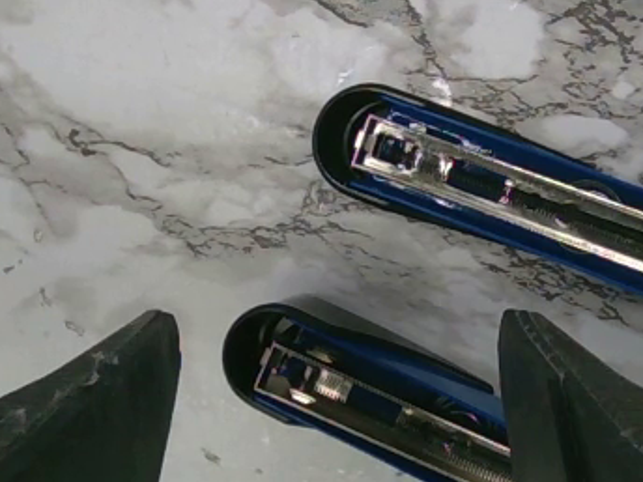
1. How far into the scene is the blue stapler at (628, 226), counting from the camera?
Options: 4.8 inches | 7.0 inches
7.0 inches
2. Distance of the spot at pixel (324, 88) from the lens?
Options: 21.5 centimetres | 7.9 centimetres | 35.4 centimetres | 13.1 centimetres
21.5 centimetres
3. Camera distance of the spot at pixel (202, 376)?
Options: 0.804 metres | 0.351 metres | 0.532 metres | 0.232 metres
0.232 metres
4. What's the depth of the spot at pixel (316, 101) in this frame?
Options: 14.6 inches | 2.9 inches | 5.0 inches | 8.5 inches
8.5 inches
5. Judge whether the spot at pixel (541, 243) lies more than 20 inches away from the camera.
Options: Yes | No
No
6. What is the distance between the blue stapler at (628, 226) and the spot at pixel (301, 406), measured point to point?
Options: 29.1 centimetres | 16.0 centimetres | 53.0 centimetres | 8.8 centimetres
8.8 centimetres
